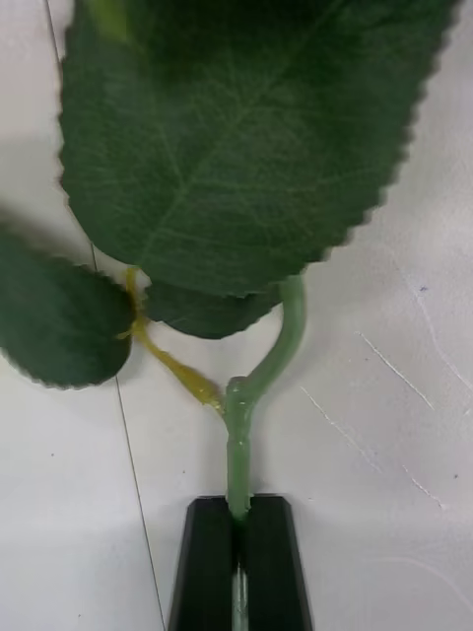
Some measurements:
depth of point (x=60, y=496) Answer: 9.8 centimetres.
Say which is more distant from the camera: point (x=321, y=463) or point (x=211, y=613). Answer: Point (x=321, y=463).
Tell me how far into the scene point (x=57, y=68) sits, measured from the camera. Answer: 7.2 centimetres.
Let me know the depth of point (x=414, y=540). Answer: 10.0 centimetres.
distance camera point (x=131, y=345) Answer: 8.7 centimetres.
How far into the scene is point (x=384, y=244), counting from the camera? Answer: 7.9 centimetres.
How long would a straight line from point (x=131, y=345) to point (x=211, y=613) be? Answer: 5.4 centimetres.
